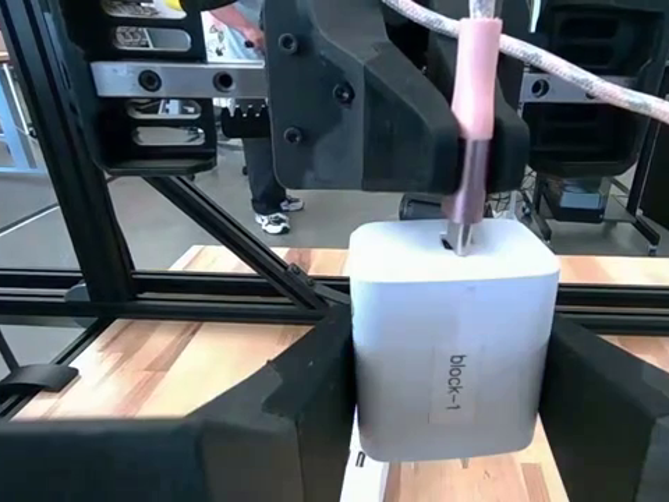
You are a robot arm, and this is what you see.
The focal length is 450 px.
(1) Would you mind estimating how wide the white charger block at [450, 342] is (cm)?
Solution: 3.8 centimetres.
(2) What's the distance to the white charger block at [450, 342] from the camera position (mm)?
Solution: 85 millimetres.
